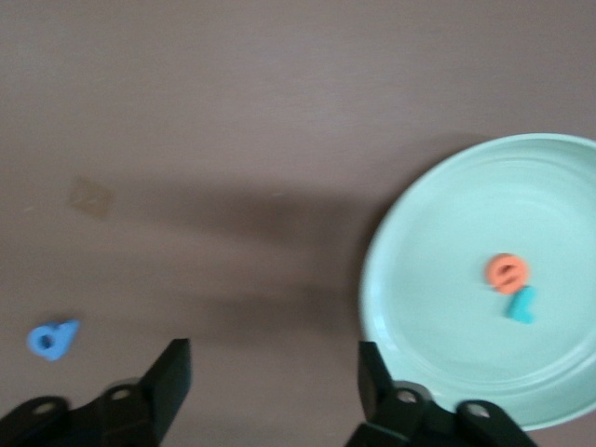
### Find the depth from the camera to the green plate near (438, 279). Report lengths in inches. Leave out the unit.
9.6

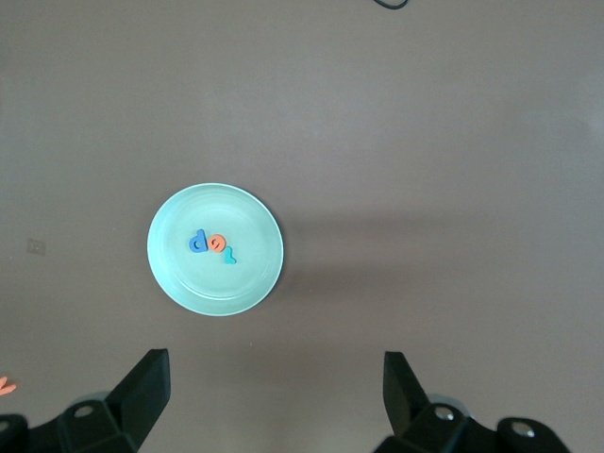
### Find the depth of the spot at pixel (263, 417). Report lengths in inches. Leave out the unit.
23.6

